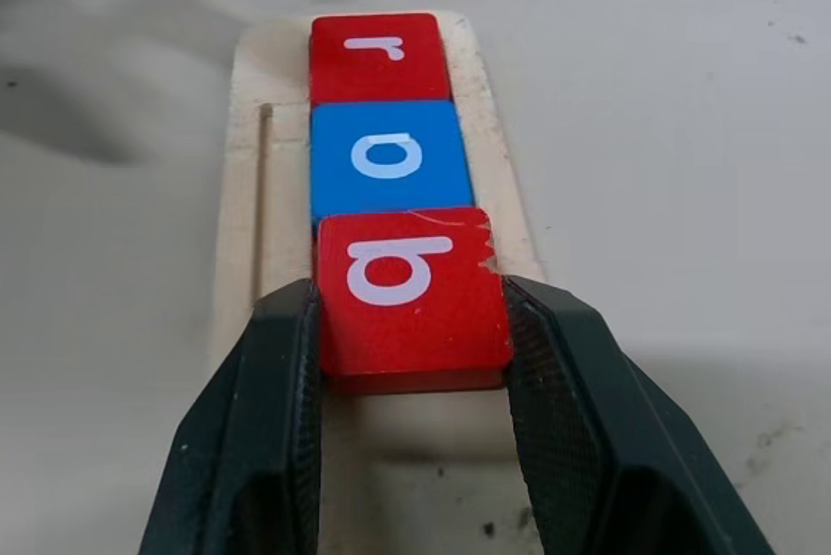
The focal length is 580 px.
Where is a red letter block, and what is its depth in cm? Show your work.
Position in the image: (414, 321)
Edge pixels: (407, 212), (419, 390)
Size in the image = sqrt((419 - 407)^2 + (390 - 212)^2) = 178 px
Real size ≈ 3.0 cm
Depth = focal length * real size / size in the image = 580 * 3.0 / 178 = 9.8 cm
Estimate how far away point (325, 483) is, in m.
0.09
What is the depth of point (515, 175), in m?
0.13
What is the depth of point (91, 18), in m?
0.16
